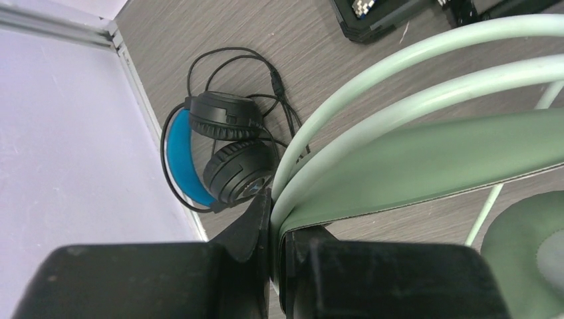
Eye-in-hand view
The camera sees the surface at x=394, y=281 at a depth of 3.4 centimetres.
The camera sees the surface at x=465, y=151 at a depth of 9.0 centimetres.
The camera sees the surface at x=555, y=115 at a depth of 8.9 centimetres.
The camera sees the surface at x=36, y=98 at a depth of 46.8 centimetres.
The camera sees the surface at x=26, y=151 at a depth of 42.9 centimetres.
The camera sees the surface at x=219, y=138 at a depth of 36.5 centimetres.
